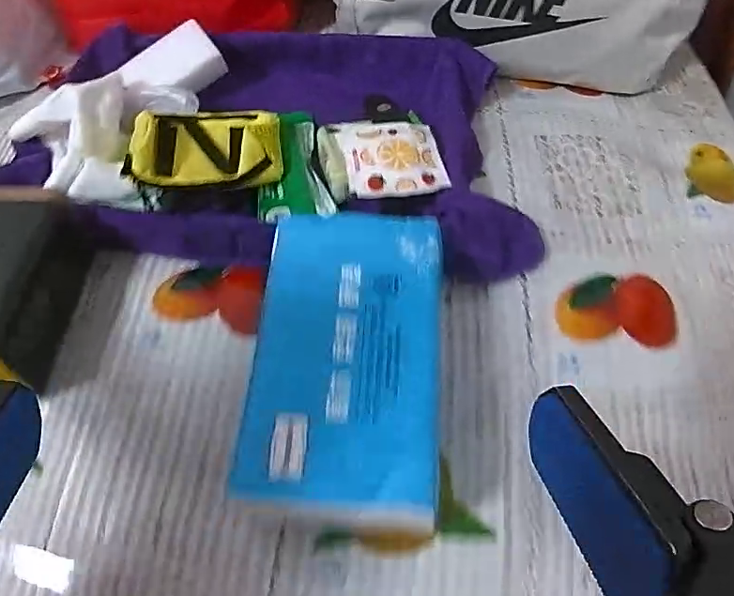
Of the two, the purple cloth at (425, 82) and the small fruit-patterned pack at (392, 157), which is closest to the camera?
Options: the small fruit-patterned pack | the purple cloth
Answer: the small fruit-patterned pack
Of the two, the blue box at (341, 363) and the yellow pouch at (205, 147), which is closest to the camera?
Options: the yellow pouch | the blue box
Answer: the blue box
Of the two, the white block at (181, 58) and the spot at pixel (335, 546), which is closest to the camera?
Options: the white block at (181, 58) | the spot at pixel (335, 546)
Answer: the spot at pixel (335, 546)
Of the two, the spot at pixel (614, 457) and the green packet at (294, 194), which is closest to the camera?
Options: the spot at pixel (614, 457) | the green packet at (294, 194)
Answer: the spot at pixel (614, 457)
